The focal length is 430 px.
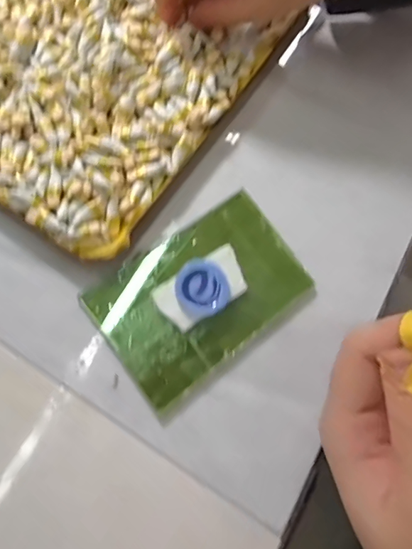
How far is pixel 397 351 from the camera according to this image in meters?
0.166

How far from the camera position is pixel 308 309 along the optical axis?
228 millimetres

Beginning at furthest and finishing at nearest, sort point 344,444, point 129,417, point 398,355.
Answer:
point 129,417
point 344,444
point 398,355

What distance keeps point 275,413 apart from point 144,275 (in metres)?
0.091

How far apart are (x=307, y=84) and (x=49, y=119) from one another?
0.520 feet

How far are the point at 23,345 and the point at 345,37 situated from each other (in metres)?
0.269

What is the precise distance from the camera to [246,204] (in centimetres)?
23.5

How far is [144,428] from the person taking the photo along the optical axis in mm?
210

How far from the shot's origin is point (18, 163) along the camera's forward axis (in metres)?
0.217

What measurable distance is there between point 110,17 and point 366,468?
261 millimetres

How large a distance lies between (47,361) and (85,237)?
0.208 feet

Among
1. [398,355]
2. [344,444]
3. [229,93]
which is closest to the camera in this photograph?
[398,355]

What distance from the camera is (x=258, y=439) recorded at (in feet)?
0.709

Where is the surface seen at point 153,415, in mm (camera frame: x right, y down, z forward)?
(-26, 65, 211)

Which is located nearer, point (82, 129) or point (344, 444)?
point (344, 444)

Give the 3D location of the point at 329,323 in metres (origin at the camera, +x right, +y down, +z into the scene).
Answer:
(0.061, 0.023, 0.228)

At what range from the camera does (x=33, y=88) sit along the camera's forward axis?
0.729ft

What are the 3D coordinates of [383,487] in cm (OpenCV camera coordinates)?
(6.4, 7.7, 17.7)

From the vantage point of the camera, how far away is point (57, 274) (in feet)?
0.728

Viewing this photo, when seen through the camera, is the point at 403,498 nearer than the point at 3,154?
Yes

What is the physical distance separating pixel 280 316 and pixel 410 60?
18.3cm

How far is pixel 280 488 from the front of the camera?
0.213 m

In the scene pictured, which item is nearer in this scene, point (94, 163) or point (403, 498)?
point (403, 498)
